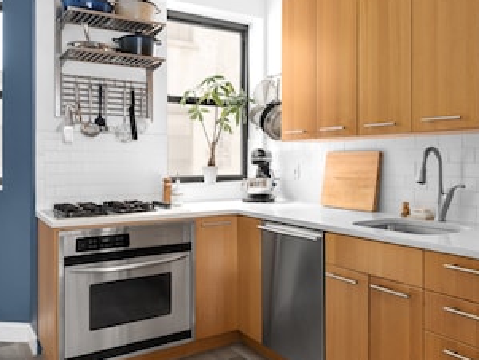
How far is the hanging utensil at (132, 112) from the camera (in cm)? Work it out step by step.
Opposite edges: (130, 90), (134, 141)
Actual span ≈ 35.4 cm
Span in the image = sqrt((134 - 130)^2 + (141 - 90)^2) = 51 px
Focal length ≈ 480 px
Depth = focal length * actual span / span in the image = 480 * 35.4 / 51 = 333.2 cm
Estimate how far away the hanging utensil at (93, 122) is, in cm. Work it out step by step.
Opposite edges: (102, 86), (87, 136)
Actual span ≈ 35.3 cm
Span in the image = sqrt((102 - 87)^2 + (136 - 86)^2) = 52 px
Depth = focal length * actual span / span in the image = 480 * 35.3 / 52 = 325.8 cm
